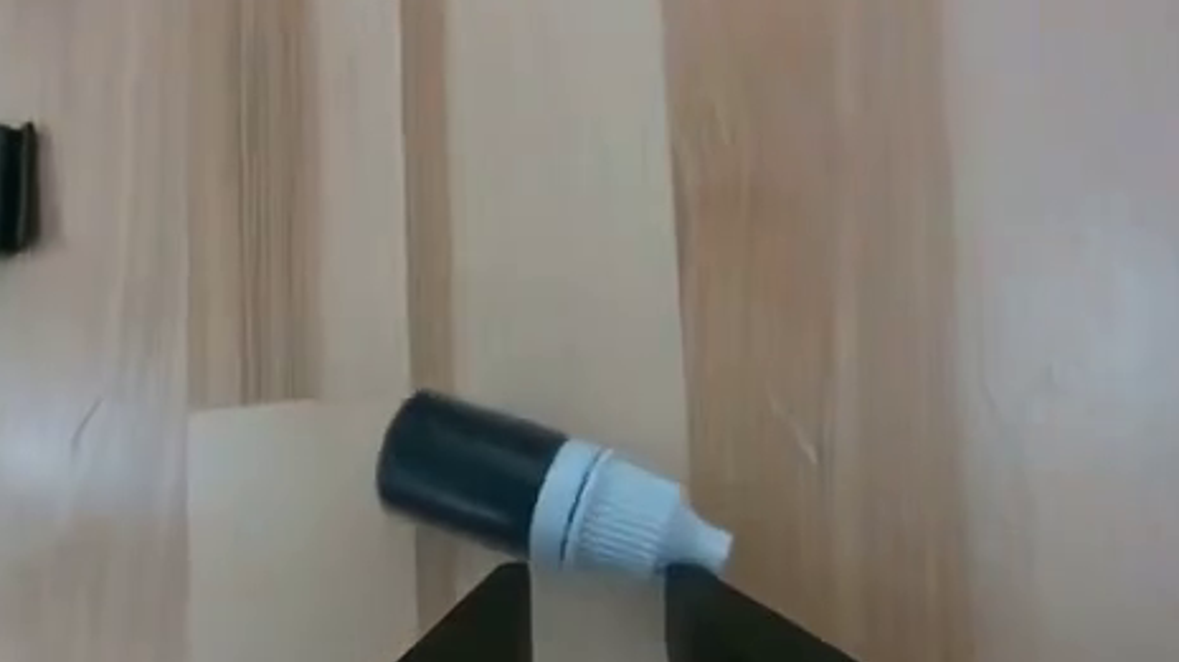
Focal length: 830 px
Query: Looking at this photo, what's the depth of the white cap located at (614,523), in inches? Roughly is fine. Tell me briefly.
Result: From the viewpoint of this photo, the white cap located at (614,523) is 4 inches away.
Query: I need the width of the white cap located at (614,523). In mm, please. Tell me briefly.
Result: The real width of the white cap located at (614,523) is roughly 14 millimeters.
